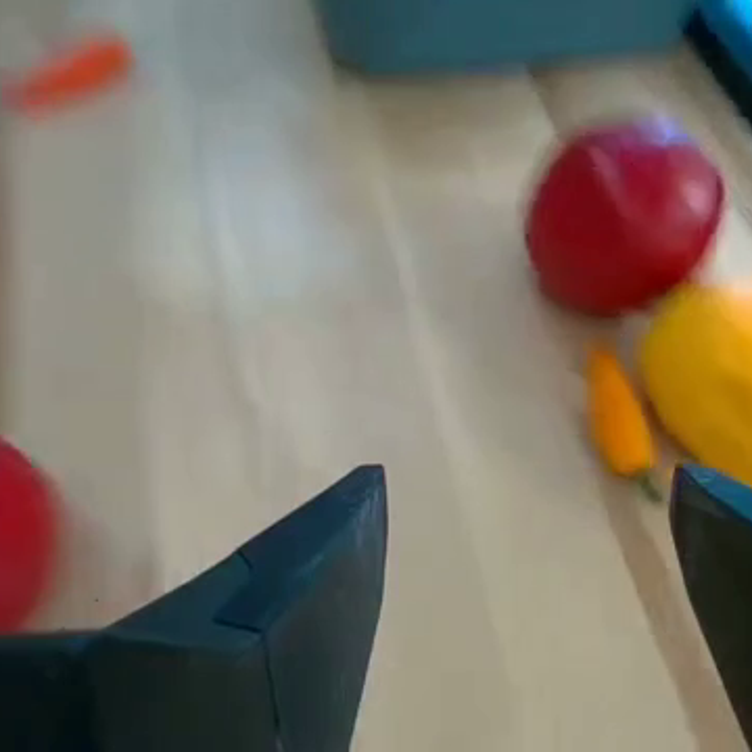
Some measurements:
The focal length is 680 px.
Would a person facing the camera need to reach to their right to get the red tomato at (629, 195)?
no
To crop the yellow lemon at (750, 372) out of this picture while leaving the red tomato at (629, 195) in, which edge, right or left, should the crop come from?
right
